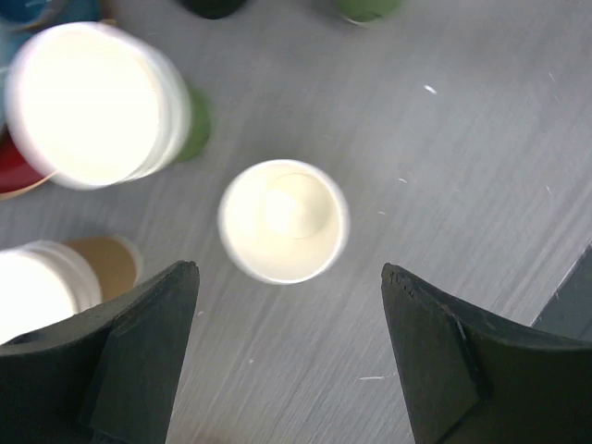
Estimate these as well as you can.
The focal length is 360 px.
- end effector to the brown cup axial: 107 millimetres
- the brown cup side-to-side offset relative to the gripper: left: 163 millimetres
- end effector tip to the red plate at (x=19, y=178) distance: 361 millimetres
